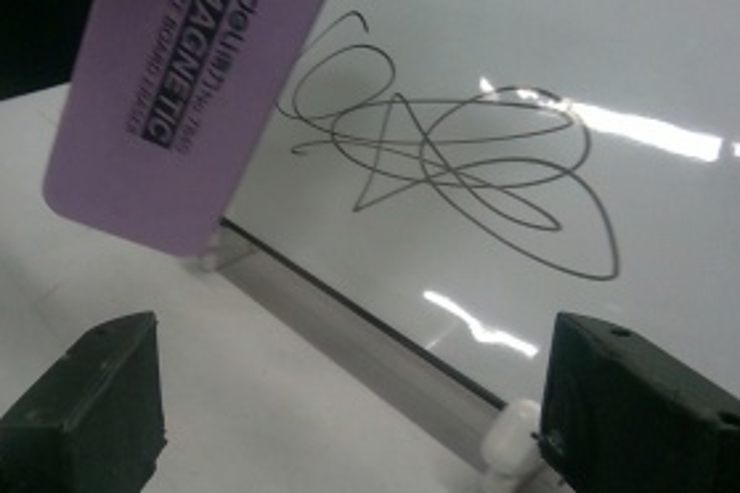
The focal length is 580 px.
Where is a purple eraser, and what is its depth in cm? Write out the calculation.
Pixel: (184, 62)
Edge pixels: (74, 70), (260, 132)
Size in the image = √((260 - 74)² + (132 - 70)²) = 196 px
True size ≈ 4.8 cm
Depth = focal length · true size / size in the image = 580 · 4.8 / 196 = 14.2 cm
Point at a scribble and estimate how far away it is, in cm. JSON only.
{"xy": [401, 136], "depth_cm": 21.4}
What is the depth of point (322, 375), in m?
0.232
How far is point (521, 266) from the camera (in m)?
0.179
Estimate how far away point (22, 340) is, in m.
0.256
